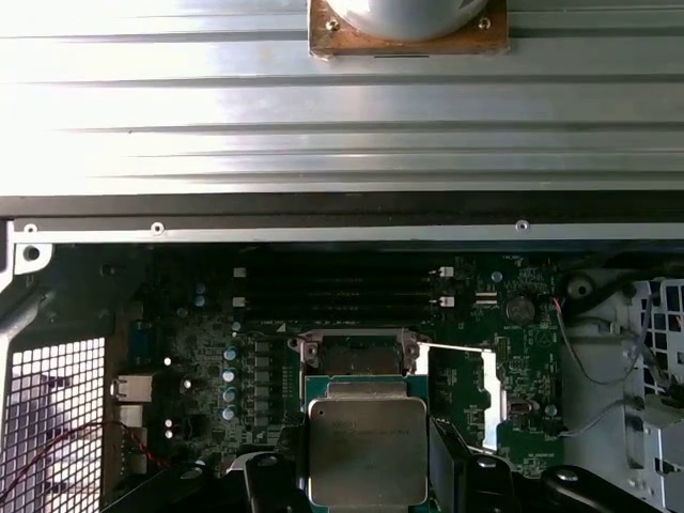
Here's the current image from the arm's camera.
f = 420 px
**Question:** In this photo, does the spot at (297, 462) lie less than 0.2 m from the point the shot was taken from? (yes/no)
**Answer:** yes

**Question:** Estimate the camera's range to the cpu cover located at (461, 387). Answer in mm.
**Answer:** 298 mm

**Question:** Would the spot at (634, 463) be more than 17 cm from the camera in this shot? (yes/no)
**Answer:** yes

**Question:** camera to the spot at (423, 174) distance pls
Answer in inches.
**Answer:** 13.2 in

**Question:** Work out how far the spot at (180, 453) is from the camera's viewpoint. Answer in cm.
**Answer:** 29.5 cm

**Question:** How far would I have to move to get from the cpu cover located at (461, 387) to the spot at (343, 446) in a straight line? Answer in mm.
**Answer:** 177 mm

